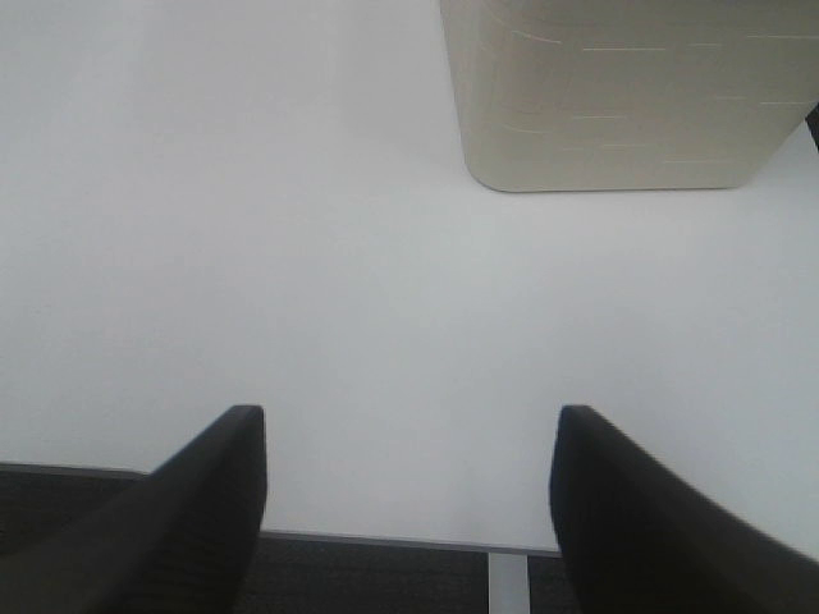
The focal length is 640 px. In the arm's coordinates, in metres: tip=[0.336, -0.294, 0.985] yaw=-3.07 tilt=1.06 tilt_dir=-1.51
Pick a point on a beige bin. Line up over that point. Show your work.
Beige bin: at (584, 95)
Spot straight below the gripper: below the image
Gap right in the image ≈ 0.109 m
Gap up in the image ≈ 0.269 m
Image right, in the arm's axes = (cos(yaw), sin(yaw)) = (cos(-3.07), sin(-3.07)) = (-0.997, -0.072)
Image up, in the arm's axes = (-sin(yaw), cos(yaw)) = (0.072, -0.997)
Move = gap right × image right + gap up × image up = 0.109 × (-0.997, -0.072) + 0.269 × (0.072, -0.997) = (-0.089, -0.276) m
Target = tip + move = (0.336, -0.294) + (-0.089, -0.276) = (0.247, -0.570) m
Distance to move = √((-0.089)² + (-0.276)²) = 0.290 m
Lined up before moving (within 0.02 m)? 0.290 ≥ 0.02, so no
